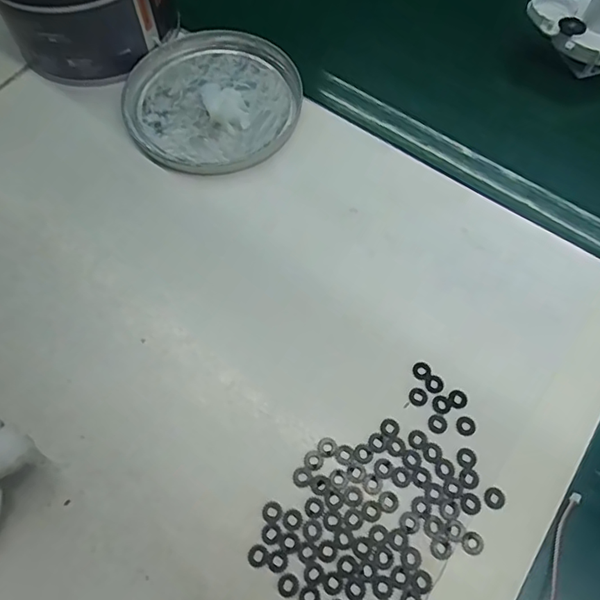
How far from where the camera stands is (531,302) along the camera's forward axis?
309mm

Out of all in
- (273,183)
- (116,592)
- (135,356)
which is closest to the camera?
(116,592)

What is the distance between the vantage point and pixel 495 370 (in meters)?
0.291

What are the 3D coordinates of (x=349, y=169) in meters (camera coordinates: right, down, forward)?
(0.035, -0.092, 0.349)

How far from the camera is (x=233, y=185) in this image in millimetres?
344

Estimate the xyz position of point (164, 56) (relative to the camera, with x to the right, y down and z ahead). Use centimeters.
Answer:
(-10.6, -19.1, 39.0)

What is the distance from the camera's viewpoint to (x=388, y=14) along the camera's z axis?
1986 mm

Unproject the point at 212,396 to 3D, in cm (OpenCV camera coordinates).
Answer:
(-5.0, 5.5, 28.6)

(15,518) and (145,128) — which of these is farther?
(145,128)

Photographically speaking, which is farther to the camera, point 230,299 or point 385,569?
point 230,299

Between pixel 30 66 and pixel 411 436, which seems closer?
pixel 411 436

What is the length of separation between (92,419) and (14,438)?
0.144 ft

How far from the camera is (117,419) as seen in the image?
281 mm

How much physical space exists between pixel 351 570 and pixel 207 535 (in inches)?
2.96

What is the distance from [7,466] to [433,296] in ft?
0.821

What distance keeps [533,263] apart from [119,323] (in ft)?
0.861

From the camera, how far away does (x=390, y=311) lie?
311 millimetres

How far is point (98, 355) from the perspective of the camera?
11.63 inches

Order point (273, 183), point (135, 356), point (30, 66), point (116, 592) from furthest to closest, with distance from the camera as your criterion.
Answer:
point (30, 66) > point (273, 183) > point (135, 356) > point (116, 592)

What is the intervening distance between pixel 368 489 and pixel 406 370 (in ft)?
0.233

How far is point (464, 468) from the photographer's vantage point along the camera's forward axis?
26.9 centimetres

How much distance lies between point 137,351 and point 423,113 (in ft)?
6.754

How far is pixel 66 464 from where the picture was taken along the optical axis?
0.269 metres
